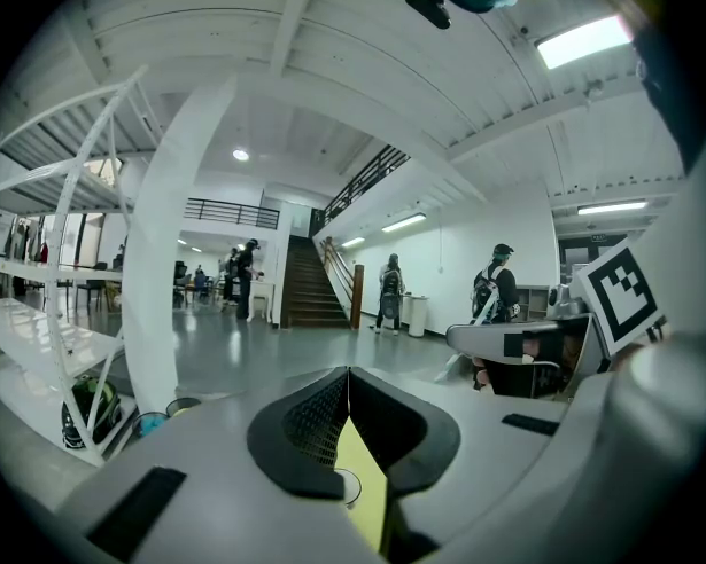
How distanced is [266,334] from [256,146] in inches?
242.70

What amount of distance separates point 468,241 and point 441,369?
88.65 inches

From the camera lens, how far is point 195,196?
4802 millimetres

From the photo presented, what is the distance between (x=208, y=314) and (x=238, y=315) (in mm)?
684

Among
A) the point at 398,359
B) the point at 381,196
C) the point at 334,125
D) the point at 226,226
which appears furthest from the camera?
the point at 226,226

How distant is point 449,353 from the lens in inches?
88.21

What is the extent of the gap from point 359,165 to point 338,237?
10.222 ft

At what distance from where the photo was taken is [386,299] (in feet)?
10.25

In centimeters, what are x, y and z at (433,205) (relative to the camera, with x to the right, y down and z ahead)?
(164.7, -155.8, 322.8)

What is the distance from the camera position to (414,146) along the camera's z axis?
5.104 feet

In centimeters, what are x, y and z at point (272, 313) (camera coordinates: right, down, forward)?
(-138.8, 55.0, 282.2)

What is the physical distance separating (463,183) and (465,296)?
1824mm

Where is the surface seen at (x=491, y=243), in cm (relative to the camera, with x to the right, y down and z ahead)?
(226.4, -62.3, 239.0)

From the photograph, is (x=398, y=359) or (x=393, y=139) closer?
(x=393, y=139)

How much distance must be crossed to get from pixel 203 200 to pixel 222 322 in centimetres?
563.3

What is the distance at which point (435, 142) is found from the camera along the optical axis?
1.64 m

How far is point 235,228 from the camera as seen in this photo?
5.53 metres

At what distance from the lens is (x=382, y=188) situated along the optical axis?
2.87 m

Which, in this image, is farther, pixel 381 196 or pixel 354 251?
pixel 354 251

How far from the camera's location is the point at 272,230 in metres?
6.14

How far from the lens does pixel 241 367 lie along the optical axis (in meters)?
1.35

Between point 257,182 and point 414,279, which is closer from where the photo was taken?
point 414,279

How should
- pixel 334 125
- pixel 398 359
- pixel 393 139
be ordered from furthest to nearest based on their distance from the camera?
pixel 334 125
pixel 398 359
pixel 393 139
